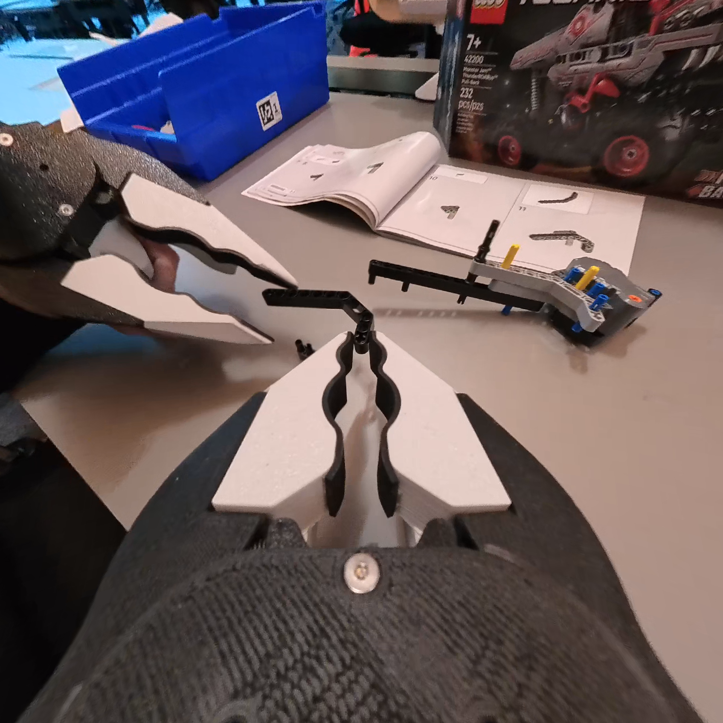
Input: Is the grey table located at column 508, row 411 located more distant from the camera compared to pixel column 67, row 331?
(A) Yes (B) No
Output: B
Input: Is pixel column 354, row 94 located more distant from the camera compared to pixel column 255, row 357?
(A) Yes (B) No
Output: A
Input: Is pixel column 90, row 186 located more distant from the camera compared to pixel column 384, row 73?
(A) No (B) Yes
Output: A
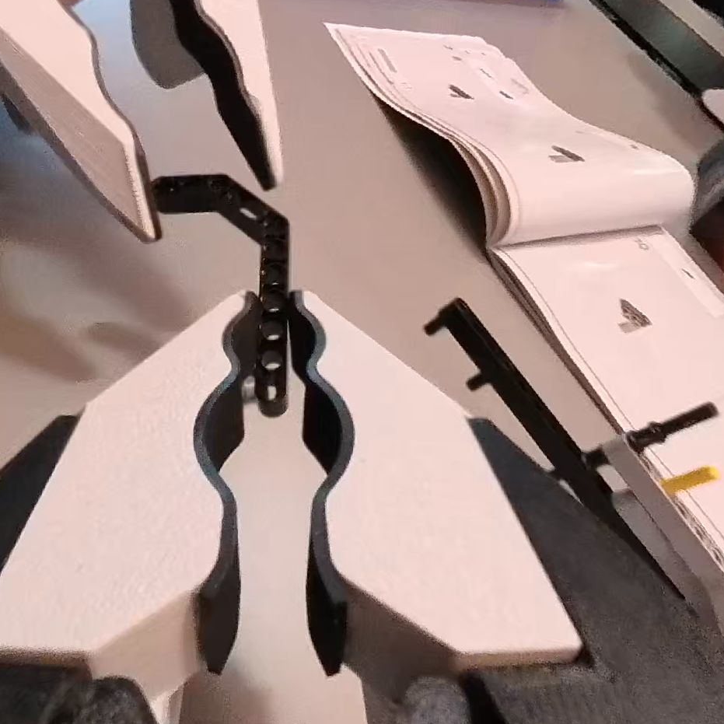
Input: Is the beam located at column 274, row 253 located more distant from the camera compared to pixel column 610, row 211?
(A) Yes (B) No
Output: B
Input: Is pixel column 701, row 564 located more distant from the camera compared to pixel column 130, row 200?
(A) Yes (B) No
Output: A
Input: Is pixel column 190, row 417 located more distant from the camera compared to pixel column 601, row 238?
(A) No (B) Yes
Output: A
